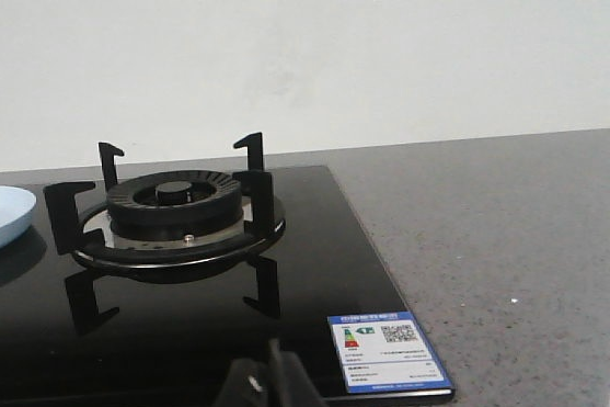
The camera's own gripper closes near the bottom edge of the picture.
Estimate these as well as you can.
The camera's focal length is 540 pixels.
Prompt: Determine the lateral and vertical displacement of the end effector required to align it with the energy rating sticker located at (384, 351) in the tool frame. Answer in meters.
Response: 0.059 right, 0.067 down

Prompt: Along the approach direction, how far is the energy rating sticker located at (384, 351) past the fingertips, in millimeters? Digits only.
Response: 131

